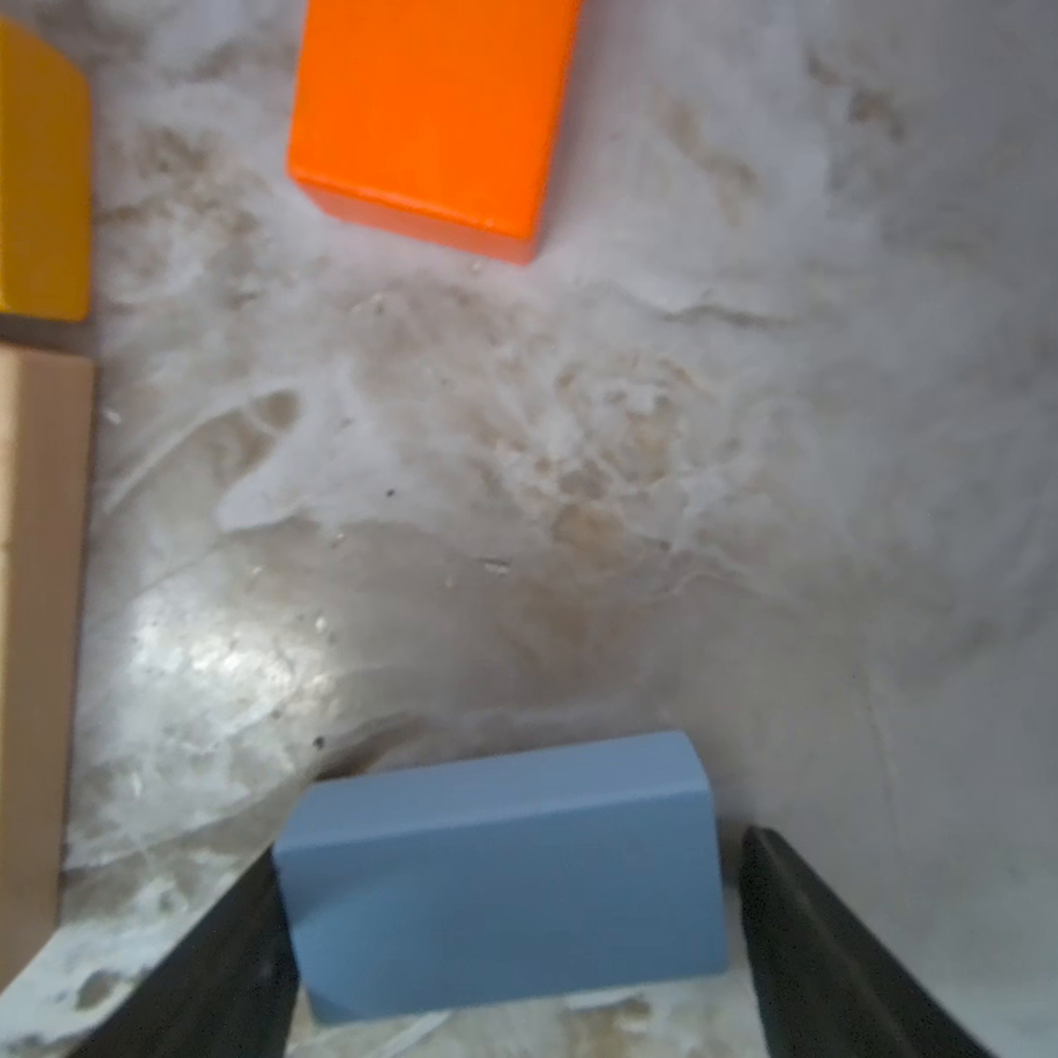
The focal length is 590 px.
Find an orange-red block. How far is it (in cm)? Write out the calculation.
Pixel: (432, 82)
Opposite edges: (297, 89), (554, 132)
Size in pixels = √((554 − 297)² + (132 − 89)²) = 261 px
True size ≈ 2.9 cm
Depth = focal length × true size ÷ size in pixels = 590 × 2.9 ÷ 261 = 6.6 cm
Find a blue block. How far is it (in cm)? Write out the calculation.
Pixel: (520, 875)
Opposite edges: (284, 906), (716, 849)
Size in pixels = √((716 − 284)² + (906 − 849)²) = 436 px
True size ≈ 5.9 cm
Depth = focal length × true size ÷ size in pixels = 590 × 5.9 ÷ 436 = 8.0 cm
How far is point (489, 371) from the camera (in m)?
0.084
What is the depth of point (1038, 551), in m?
0.088
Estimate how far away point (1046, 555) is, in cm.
8.8
